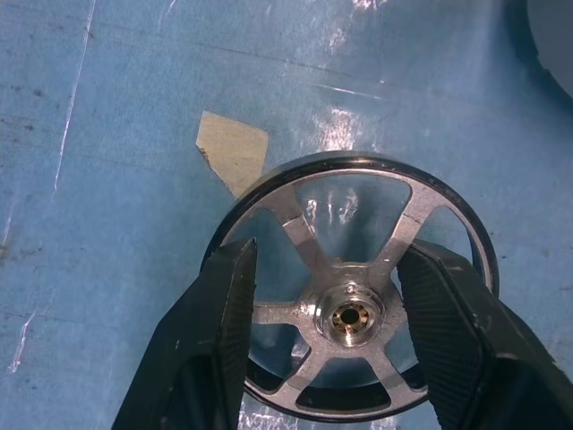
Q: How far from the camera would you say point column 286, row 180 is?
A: 9.3 centimeters
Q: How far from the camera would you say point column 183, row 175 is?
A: 12.2 centimeters
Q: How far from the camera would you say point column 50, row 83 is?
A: 11.9 centimeters
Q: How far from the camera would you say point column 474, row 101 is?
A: 12.1 centimeters
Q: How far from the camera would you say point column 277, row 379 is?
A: 11.2 centimeters
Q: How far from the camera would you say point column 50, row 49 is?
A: 11.9 centimeters
